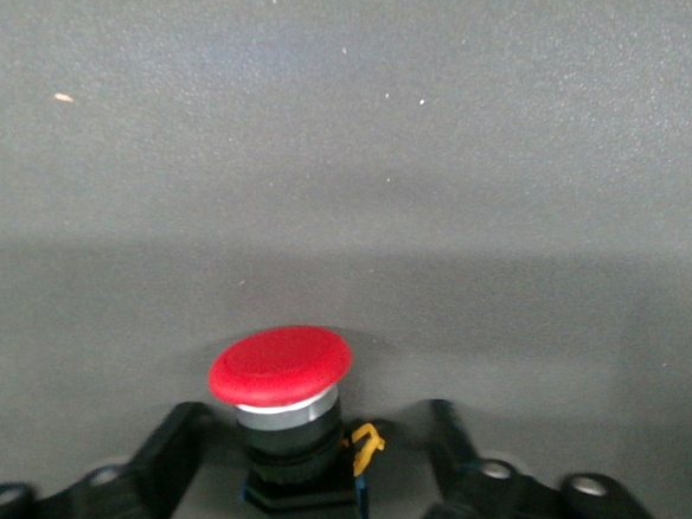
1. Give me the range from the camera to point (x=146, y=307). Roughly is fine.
138 mm
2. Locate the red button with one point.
(x=280, y=364)
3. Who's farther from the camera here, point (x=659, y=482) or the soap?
not in view
